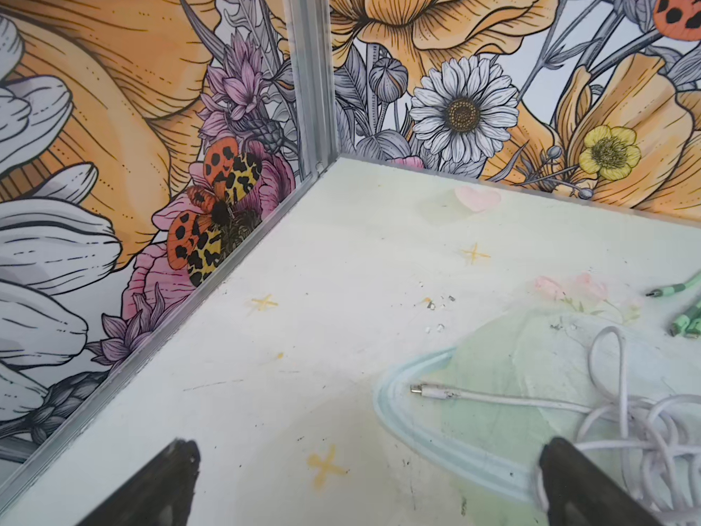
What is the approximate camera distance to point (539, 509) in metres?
0.188

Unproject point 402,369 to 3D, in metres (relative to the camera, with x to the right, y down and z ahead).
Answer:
(0.038, 0.071, 0.253)

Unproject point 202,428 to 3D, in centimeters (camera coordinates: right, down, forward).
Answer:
(-9.2, 9.8, 23.2)

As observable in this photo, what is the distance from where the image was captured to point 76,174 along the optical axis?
25.5 cm

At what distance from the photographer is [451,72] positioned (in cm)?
40.9

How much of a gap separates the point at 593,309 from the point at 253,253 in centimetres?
30.4

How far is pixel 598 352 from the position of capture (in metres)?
0.254

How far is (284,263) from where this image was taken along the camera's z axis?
33.7 cm

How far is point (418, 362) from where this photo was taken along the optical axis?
10.07 inches

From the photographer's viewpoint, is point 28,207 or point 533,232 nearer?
point 28,207

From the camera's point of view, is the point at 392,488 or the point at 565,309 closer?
the point at 392,488

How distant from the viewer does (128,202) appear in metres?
0.294

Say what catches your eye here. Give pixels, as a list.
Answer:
- tangled white cable (666, 436)

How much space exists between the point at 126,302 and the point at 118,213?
0.073m

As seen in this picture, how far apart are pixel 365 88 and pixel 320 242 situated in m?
0.229

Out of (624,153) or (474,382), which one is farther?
(624,153)

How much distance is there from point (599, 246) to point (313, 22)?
391 millimetres

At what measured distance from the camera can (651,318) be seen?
0.889 feet
